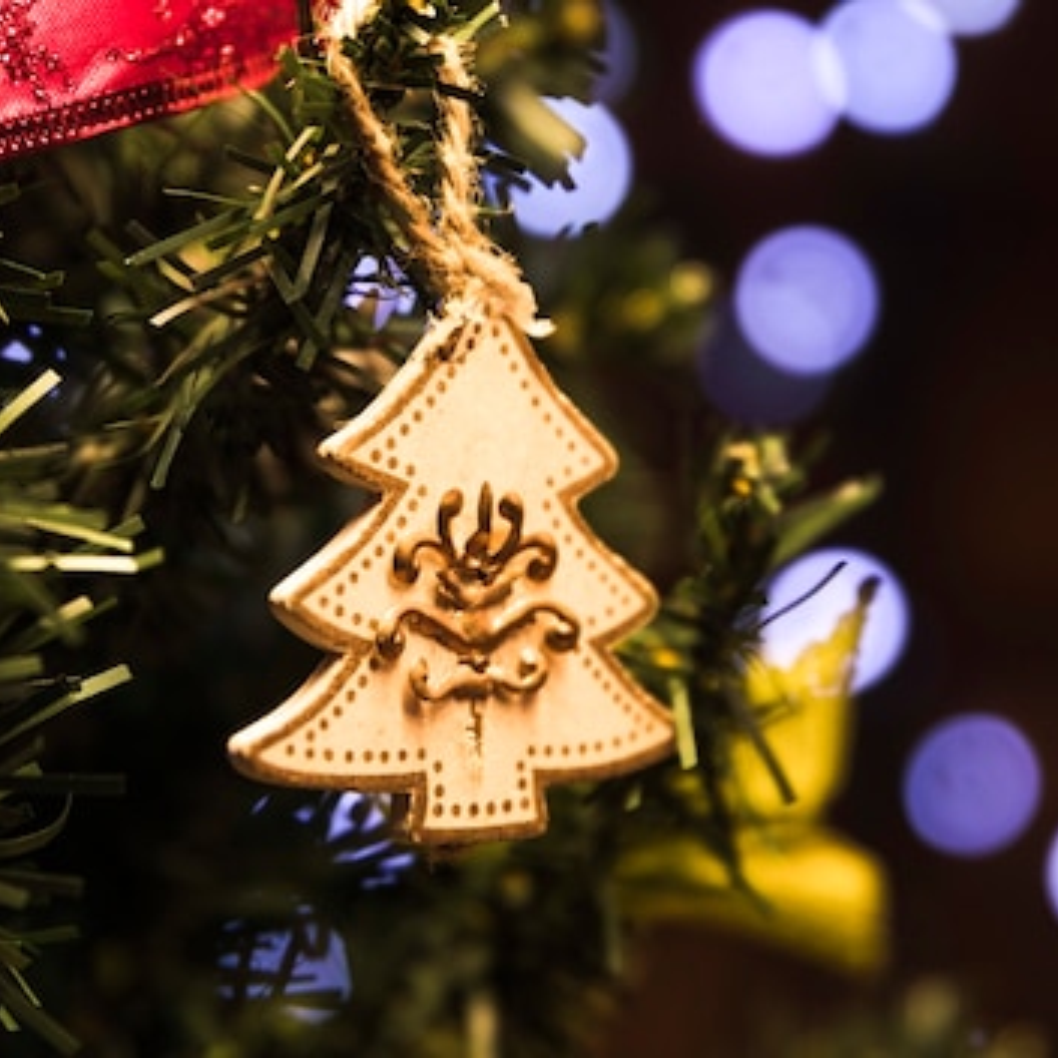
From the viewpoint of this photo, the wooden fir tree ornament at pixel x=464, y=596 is 16 inches away.
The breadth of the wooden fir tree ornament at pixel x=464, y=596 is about 2 inches.
